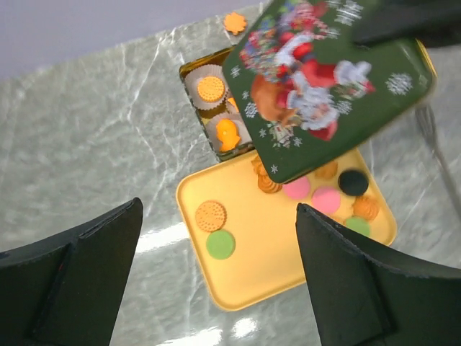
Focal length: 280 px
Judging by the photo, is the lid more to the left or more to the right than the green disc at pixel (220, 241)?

right

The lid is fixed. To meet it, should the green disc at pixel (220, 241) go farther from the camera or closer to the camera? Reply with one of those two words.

closer

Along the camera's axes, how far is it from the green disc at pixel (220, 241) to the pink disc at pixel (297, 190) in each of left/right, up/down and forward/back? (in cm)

right: 12.4 centimeters, up: 7.9 centimeters and forward: 1.4 centimeters

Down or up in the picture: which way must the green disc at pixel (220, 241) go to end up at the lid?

up

